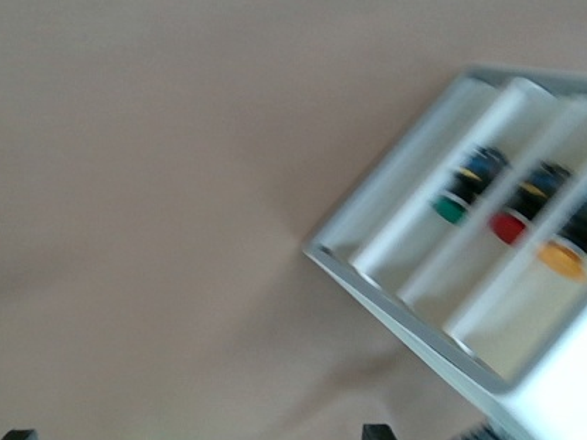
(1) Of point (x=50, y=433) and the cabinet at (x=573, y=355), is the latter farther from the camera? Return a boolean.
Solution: false
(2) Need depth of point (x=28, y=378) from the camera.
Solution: approximately 52.1 cm
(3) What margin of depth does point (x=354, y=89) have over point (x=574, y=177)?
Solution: approximately 8.1 cm
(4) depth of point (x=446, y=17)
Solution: approximately 59.8 cm
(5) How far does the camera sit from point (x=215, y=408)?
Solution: approximately 64.4 cm
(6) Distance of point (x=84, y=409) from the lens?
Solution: approximately 56.2 cm
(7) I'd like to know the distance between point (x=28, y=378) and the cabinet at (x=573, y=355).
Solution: approximately 47.8 cm
